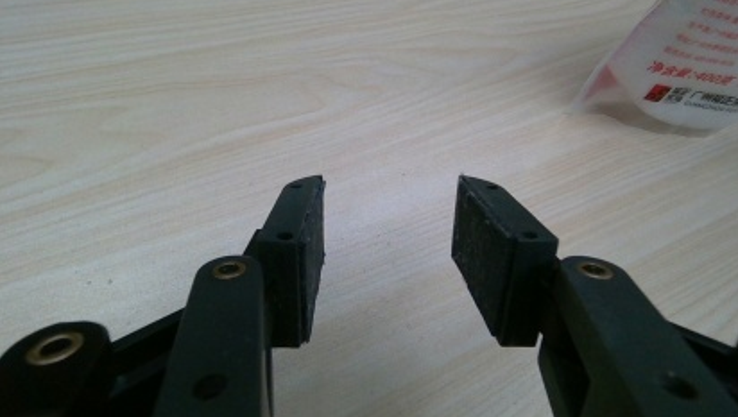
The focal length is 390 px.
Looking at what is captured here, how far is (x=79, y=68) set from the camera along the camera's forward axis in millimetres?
178

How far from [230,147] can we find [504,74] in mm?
153

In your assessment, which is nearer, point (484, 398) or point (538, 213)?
point (484, 398)

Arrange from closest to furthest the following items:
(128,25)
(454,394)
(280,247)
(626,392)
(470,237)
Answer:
(626,392) < (280,247) < (470,237) < (454,394) < (128,25)

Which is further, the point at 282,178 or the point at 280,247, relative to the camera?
the point at 282,178

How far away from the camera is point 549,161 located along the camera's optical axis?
186 millimetres

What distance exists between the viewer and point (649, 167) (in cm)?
19.4

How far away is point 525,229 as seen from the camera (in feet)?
0.266

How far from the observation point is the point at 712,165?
200 millimetres

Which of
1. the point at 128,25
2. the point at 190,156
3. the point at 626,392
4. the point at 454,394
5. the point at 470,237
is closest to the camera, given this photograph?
the point at 626,392

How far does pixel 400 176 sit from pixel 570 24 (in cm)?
18.2

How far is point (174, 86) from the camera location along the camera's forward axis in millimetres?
180

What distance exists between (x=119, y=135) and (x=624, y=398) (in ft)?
0.612

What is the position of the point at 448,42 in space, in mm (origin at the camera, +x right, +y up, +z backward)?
(47, 97, -227)

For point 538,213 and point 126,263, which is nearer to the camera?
point 126,263

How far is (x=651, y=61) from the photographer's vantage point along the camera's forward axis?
17.2 cm

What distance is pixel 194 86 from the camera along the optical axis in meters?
0.182

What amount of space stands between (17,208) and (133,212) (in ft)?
0.130

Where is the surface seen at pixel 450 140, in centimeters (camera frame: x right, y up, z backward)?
(3.9, 3.2, -18.5)

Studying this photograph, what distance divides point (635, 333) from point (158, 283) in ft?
0.439

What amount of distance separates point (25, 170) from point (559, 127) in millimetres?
238

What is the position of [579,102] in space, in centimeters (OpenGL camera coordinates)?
(11.2, 5.6, -20.8)

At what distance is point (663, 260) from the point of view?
16.5 centimetres
